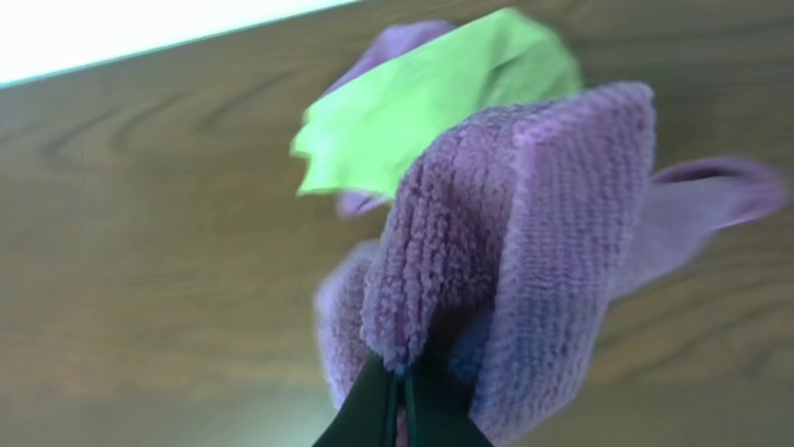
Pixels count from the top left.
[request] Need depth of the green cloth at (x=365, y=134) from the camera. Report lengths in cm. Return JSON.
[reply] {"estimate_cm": 30.6}
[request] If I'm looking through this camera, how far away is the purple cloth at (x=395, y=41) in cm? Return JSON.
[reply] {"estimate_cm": 32.6}
